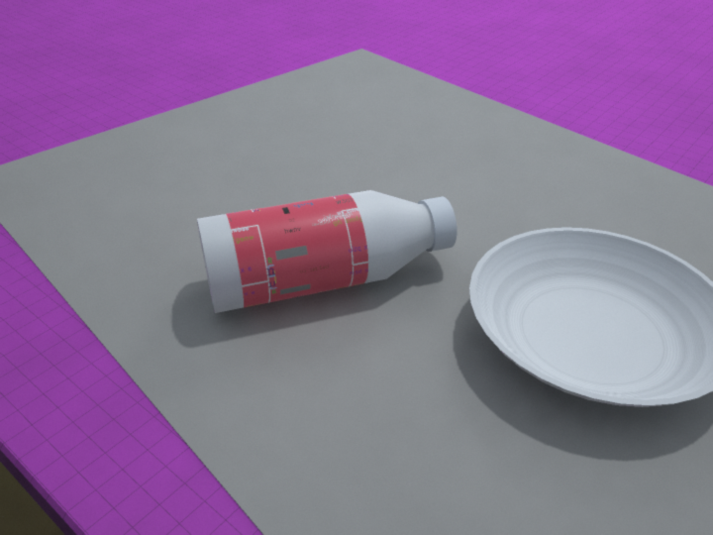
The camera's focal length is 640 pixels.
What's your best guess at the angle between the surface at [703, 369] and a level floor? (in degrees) 42 degrees
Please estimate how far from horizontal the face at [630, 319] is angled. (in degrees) 0 degrees
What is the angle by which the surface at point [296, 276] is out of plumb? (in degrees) 4 degrees
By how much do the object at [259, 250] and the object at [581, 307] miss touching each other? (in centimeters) 2.0 cm
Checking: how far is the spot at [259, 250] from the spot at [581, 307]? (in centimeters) 17.5 cm
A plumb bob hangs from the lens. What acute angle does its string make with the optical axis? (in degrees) 52 degrees
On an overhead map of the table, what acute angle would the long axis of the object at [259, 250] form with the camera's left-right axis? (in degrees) 18 degrees
